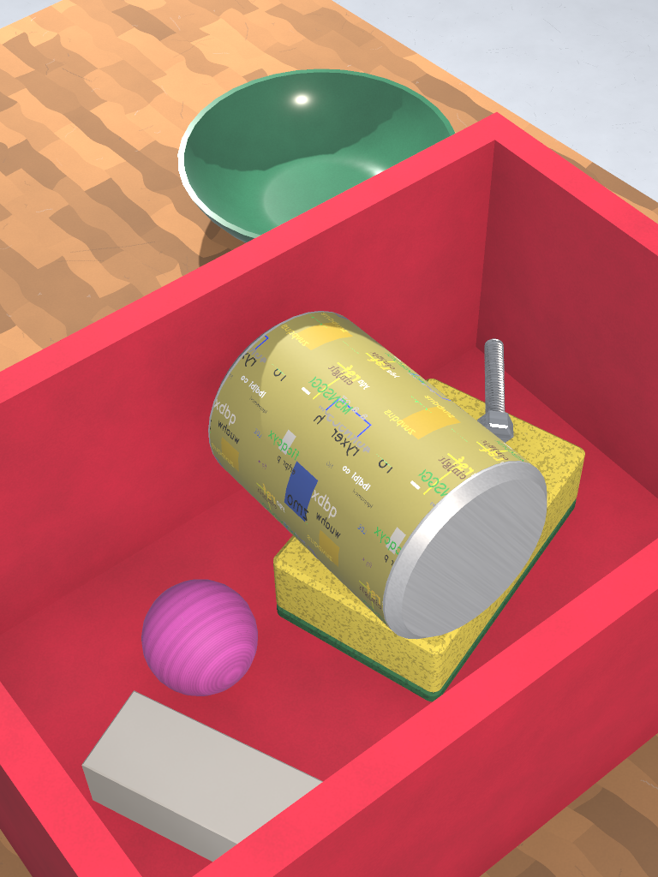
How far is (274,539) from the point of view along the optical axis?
57.2cm

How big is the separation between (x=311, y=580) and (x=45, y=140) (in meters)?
0.35

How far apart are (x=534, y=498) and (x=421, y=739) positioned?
0.395ft

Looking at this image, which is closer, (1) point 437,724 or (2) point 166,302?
(1) point 437,724

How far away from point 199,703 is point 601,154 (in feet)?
4.42

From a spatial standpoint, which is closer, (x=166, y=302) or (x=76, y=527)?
(x=166, y=302)

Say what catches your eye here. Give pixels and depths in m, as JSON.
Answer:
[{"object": "ball", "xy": [200, 637], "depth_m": 0.497}, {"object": "can", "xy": [377, 474], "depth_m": 0.461}]

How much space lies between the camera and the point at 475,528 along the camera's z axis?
18.21 inches

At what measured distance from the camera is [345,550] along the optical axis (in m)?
0.47

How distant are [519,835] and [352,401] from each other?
0.525 ft

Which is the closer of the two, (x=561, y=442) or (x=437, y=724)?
(x=437, y=724)

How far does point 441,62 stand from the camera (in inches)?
73.30

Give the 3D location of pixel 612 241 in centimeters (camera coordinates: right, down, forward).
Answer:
(10.6, -7.4, 52.4)

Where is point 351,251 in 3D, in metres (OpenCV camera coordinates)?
(0.009, -0.072, 0.537)

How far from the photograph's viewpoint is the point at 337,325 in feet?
1.68

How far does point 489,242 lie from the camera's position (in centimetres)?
59.1

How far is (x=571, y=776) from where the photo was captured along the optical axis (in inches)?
18.82

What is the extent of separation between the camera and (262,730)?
0.52 metres
